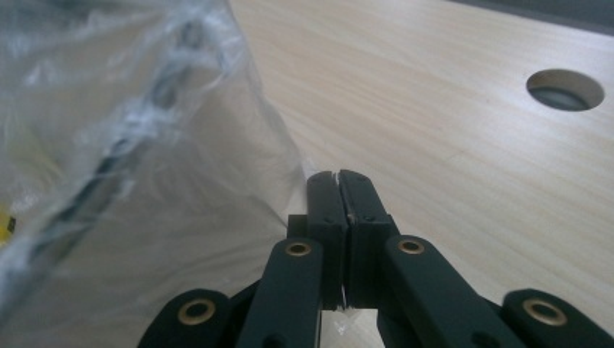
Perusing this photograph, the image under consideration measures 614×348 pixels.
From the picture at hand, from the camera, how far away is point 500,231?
18.4 centimetres

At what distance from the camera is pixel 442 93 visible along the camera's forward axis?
25.8 centimetres

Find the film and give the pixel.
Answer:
(145, 145)

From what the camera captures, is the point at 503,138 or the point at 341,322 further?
the point at 503,138

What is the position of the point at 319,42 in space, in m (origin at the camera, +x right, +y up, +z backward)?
(0.014, 0.137, -0.329)

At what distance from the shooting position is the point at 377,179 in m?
0.219

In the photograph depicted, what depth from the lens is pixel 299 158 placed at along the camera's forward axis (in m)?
0.240

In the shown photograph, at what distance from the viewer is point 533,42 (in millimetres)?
278

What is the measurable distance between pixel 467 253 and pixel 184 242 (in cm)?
17.3

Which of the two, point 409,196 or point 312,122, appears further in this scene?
point 312,122

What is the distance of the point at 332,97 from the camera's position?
0.901 ft

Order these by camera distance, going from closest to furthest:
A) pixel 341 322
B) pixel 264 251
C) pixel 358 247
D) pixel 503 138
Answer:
pixel 358 247
pixel 341 322
pixel 264 251
pixel 503 138

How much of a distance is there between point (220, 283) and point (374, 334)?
0.093 metres

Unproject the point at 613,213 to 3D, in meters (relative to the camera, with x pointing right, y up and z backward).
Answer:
(0.177, -0.023, -0.180)

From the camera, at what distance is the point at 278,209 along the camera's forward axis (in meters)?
0.210

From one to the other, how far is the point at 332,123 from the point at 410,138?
6.2 centimetres

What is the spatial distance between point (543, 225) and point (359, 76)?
0.182m

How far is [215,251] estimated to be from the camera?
0.657 ft
